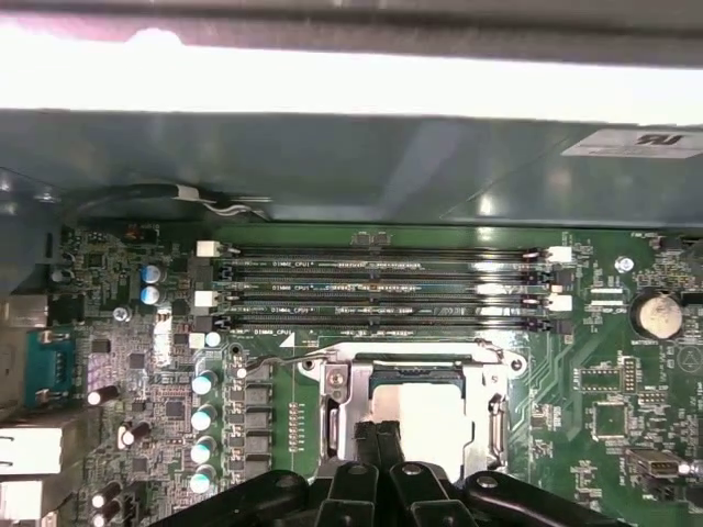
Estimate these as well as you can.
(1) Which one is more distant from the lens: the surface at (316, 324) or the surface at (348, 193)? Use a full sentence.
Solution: Of the surface at (316, 324) and the surface at (348, 193), the camera is farther from the surface at (316, 324).
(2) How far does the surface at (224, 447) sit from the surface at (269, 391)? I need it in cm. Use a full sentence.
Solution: Measured in 3D, the distance from the surface at (269, 391) to the surface at (224, 447) is 3.3 cm.
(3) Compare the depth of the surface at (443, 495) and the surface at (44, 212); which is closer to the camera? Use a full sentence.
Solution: Looking at the surface at (443, 495) and the surface at (44, 212), the camera sits closer to the surface at (443, 495).
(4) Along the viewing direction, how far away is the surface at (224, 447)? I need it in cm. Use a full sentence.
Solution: The surface at (224, 447) has a depth from the camera of 19.3 cm.
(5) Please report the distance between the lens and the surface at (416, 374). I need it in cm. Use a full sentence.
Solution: The z-distance from the camera to the surface at (416, 374) is 19.3 cm.
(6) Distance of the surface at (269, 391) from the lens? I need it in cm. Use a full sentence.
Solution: The photo places the surface at (269, 391) at a depth of 19.2 cm.
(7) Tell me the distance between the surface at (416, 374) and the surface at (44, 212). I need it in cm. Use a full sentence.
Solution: The surface at (44, 212) lies at a distance from the surface at (416, 374) of about 15.6 cm.
